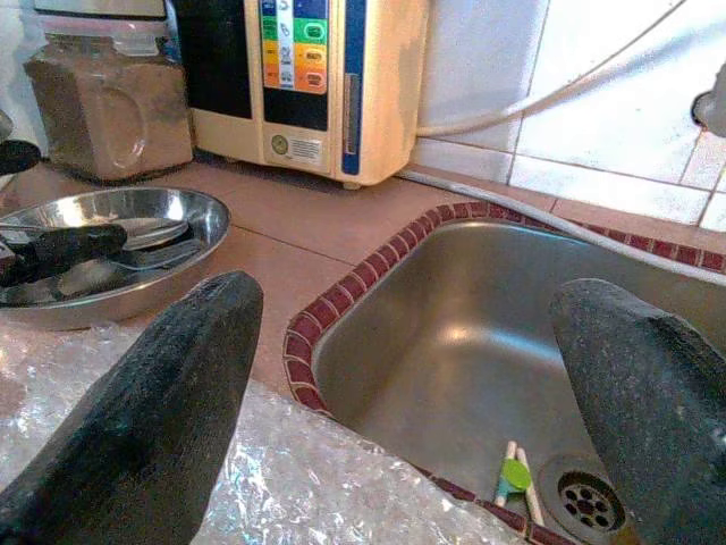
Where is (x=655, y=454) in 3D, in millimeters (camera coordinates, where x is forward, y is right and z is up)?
(69, 45, -29)

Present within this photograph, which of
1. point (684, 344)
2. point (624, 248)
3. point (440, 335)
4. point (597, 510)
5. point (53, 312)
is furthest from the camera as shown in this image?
point (440, 335)

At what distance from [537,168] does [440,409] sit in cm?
27.4

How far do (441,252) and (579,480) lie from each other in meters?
0.22

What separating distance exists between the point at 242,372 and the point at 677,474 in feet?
0.24

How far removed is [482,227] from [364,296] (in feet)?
0.57

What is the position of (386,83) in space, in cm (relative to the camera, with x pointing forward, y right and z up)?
(38.8, 2.3, 15.6)

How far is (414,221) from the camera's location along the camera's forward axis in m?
0.41

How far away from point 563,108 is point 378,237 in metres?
0.24

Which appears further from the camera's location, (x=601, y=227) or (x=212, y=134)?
(x=212, y=134)

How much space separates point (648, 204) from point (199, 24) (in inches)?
18.58

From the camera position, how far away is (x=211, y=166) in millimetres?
493

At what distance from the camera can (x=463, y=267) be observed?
444 mm

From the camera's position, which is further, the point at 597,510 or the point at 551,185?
the point at 551,185

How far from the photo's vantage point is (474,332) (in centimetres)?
46.3

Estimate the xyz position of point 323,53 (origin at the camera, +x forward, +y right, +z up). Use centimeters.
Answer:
(38.3, -3.0, 17.9)

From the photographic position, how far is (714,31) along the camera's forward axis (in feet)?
1.25

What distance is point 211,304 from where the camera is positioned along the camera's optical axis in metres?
0.08

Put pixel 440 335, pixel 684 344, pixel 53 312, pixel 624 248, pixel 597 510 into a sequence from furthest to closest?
pixel 440 335
pixel 624 248
pixel 597 510
pixel 53 312
pixel 684 344

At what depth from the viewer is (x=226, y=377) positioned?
0.258 feet

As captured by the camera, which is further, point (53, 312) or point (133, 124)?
point (133, 124)

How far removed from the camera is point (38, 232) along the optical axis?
0.26 meters

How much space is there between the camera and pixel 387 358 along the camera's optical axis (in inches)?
15.13
